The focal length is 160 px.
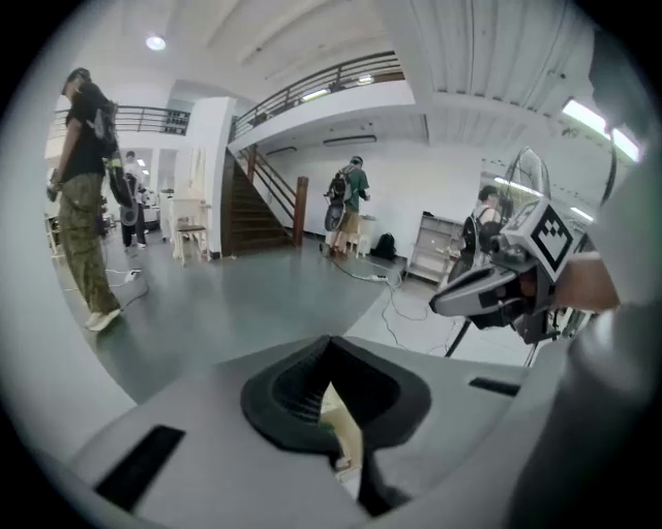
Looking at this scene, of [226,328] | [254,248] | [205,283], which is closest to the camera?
[226,328]

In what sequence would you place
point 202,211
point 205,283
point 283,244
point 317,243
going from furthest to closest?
1. point 317,243
2. point 283,244
3. point 202,211
4. point 205,283

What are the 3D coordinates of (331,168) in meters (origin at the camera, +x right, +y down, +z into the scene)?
(0.077, -2.227, 3.454)

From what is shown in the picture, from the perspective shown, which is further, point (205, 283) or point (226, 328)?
point (205, 283)

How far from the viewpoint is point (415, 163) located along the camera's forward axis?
8.086ft

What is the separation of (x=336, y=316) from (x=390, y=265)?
1.875 m

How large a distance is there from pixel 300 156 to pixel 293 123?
152.7 cm

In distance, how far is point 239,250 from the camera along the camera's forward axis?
2.105 m

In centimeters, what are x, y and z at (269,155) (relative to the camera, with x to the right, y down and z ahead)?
(-170.8, -303.8, 382.8)

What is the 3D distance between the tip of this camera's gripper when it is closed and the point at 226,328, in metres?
0.962

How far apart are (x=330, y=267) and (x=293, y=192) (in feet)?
5.548

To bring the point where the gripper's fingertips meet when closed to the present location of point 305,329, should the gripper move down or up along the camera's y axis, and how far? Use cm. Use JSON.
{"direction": "down", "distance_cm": 37.5}

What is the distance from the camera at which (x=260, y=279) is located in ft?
4.698

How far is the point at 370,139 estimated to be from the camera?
2.365 metres

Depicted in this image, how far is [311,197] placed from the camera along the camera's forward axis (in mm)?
3962

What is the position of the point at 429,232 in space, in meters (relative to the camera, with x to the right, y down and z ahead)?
(1.893, -0.504, 2.566)

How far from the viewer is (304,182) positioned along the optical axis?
2542 mm

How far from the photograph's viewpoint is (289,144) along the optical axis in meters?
3.611

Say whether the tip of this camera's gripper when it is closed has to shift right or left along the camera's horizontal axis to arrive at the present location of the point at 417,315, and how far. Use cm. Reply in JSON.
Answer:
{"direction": "right", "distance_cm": 105.9}

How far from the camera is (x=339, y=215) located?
212.7 centimetres

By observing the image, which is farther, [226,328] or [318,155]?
[318,155]

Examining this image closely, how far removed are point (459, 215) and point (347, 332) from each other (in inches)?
114.60

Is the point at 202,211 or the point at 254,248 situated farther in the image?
the point at 254,248

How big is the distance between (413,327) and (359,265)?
3.918ft

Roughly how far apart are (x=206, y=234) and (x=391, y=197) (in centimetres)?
319.7

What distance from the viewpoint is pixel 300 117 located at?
2223mm

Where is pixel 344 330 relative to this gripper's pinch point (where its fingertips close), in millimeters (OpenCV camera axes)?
(98, 398, 826)
